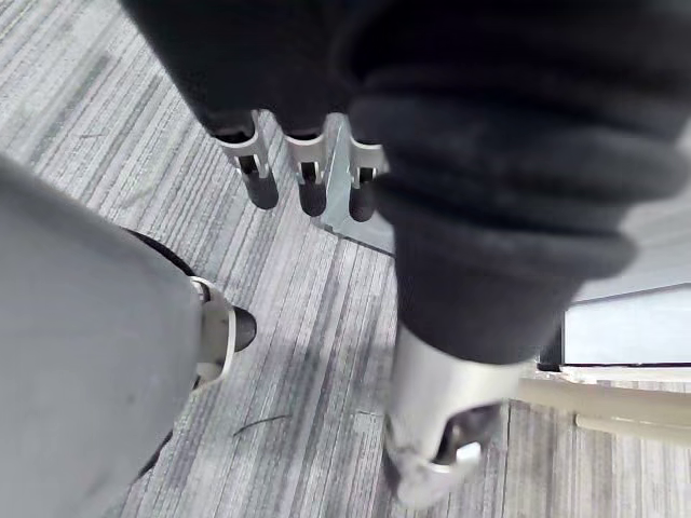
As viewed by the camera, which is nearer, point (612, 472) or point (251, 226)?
point (251, 226)

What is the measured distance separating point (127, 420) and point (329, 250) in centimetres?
41.4

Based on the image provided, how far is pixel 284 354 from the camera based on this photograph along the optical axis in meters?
0.47

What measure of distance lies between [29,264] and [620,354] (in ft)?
2.40

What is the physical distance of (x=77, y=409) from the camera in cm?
10.7

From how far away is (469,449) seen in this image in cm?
10.8

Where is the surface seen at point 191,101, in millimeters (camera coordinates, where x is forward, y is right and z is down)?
(68, -34, -34)

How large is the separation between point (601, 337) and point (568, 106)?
687mm

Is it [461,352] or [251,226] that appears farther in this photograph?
[251,226]

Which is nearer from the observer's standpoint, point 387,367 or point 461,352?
point 461,352

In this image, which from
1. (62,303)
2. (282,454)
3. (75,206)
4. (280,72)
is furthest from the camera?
(282,454)

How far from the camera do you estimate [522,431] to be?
1.967ft

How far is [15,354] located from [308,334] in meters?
0.41

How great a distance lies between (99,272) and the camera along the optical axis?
0.400ft

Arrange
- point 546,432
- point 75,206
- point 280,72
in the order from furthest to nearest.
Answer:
1. point 546,432
2. point 75,206
3. point 280,72

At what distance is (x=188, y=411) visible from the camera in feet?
1.37

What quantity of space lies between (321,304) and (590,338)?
501 millimetres

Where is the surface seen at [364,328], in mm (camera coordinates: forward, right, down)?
(523, 16, 98)

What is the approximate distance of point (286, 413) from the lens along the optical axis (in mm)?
454

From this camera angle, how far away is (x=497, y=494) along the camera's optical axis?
551 millimetres

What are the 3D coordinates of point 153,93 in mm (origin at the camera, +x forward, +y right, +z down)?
(490, -302, -262)

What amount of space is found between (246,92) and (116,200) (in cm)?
48.5

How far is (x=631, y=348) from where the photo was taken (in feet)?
1.77
